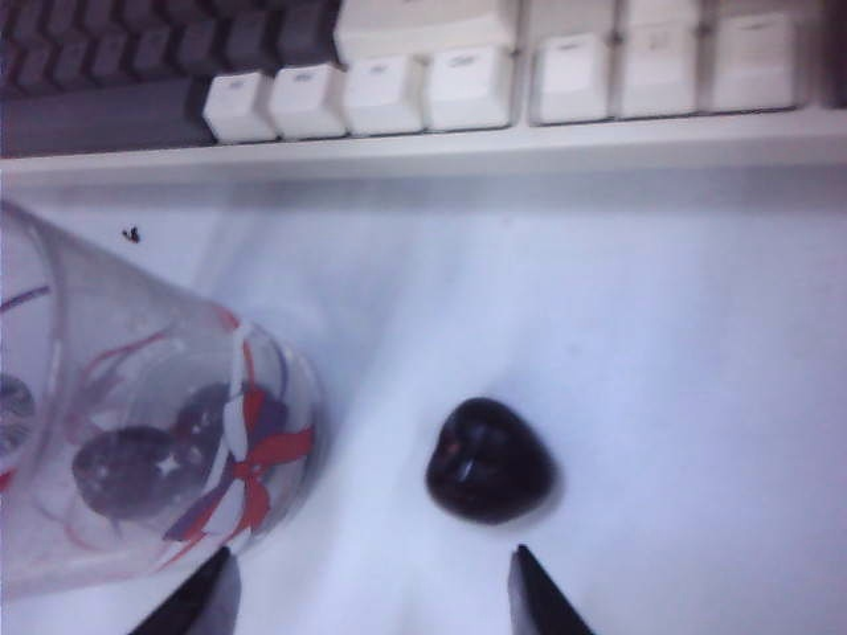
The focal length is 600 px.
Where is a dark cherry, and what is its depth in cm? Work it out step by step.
Position in the image: (490, 472)
Edges: (444, 424), (528, 509)
Span in the image = sqrt((528 - 444)^2 + (509 - 424)^2) = 120 px
Physical span: about 2.8 cm
Depth = focal length * physical span / span in the image = 600 * 2.8 / 120 = 14.0 cm
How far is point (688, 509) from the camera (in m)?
0.14
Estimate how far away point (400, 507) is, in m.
0.17
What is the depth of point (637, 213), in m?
0.17
